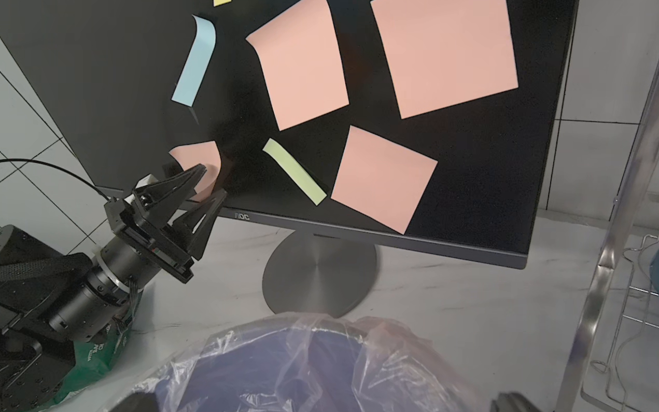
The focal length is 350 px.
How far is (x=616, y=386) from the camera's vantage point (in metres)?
0.36

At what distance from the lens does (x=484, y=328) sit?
0.44 metres

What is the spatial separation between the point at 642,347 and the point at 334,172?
383 mm

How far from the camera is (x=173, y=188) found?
0.35 metres

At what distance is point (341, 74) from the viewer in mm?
277

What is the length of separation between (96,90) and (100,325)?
10.03 inches

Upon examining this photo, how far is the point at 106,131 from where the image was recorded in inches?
17.82

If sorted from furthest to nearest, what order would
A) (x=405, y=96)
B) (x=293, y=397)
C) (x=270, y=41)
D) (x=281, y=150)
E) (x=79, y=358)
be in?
(x=79, y=358) → (x=281, y=150) → (x=270, y=41) → (x=405, y=96) → (x=293, y=397)

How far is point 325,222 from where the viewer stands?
0.38 metres

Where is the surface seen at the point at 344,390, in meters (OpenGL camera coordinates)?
(0.008, -0.099, -0.198)

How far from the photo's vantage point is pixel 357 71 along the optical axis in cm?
27.0

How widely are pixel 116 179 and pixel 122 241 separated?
226 millimetres

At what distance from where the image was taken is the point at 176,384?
20.4 cm

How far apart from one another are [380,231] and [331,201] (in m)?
0.06

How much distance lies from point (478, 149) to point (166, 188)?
0.962ft

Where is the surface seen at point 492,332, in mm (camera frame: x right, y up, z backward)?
(205, -149, -436)

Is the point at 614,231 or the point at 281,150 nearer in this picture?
the point at 614,231

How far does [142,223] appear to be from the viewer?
0.33 metres

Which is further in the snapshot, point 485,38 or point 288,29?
point 288,29

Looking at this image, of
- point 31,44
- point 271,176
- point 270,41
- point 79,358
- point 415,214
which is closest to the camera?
point 270,41

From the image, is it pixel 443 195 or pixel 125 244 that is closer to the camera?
pixel 443 195

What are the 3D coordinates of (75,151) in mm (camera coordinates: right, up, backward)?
(-377, 75, -514)

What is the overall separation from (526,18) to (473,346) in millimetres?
354
